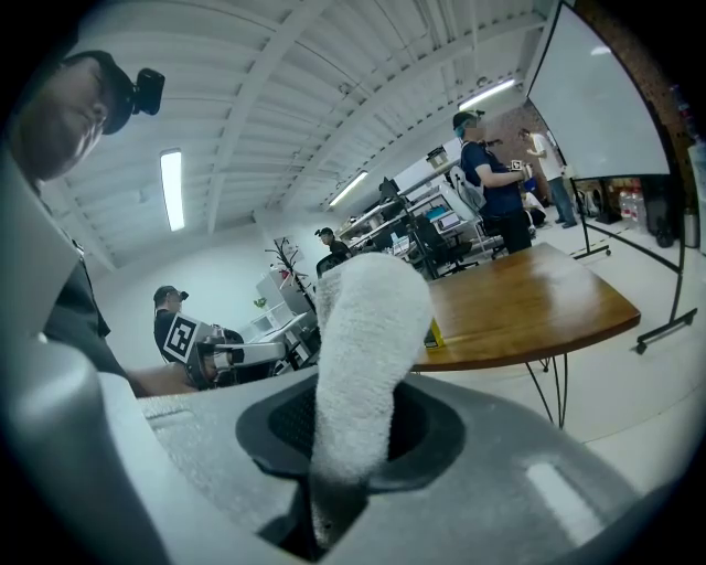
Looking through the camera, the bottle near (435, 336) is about 0.40 metres away.
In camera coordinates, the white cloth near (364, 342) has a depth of 0.06 metres.
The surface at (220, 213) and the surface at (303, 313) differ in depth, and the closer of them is the surface at (303, 313).
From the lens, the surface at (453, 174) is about 1.03 metres away.
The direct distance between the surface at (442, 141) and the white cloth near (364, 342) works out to 4.69 metres.
